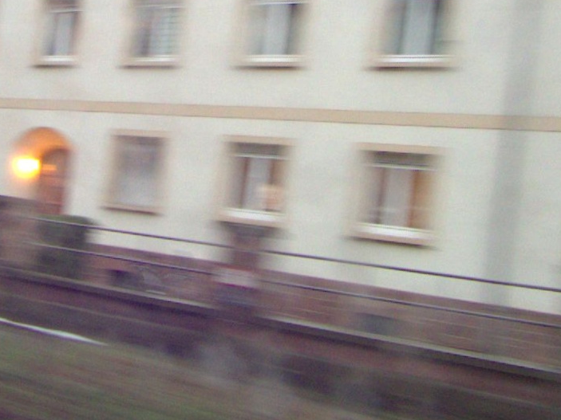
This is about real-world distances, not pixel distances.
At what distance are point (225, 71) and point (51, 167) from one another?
5.63 m

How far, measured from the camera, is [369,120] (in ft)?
48.7

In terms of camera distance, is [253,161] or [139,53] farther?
[139,53]

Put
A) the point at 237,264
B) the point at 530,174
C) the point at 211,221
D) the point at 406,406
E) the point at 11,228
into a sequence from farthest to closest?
the point at 211,221, the point at 530,174, the point at 11,228, the point at 237,264, the point at 406,406

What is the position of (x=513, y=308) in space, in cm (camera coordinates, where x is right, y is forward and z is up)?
(371, 1372, -155)

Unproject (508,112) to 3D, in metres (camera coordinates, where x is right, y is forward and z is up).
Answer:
(3.71, 14.03, 1.56)

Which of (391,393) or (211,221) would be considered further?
(211,221)

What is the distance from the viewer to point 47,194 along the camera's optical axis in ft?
60.1

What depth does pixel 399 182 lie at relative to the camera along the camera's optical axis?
579 inches

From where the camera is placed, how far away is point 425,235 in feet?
47.5

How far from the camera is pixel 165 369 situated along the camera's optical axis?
8.77 meters

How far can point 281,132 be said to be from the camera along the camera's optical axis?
15440 mm

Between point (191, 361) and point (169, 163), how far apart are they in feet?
25.9

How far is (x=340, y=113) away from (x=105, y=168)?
17.2 feet

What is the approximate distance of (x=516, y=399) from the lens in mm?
7734

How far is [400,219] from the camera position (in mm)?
14695

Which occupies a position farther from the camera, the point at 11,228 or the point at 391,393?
the point at 11,228

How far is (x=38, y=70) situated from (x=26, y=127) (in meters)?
1.32

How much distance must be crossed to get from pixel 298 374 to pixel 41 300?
142 inches

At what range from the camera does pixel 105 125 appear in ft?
55.7

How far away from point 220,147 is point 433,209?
14.2 ft

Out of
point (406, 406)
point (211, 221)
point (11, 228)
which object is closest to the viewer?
point (406, 406)

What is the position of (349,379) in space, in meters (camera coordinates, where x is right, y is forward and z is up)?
(0.68, 8.28, -1.68)
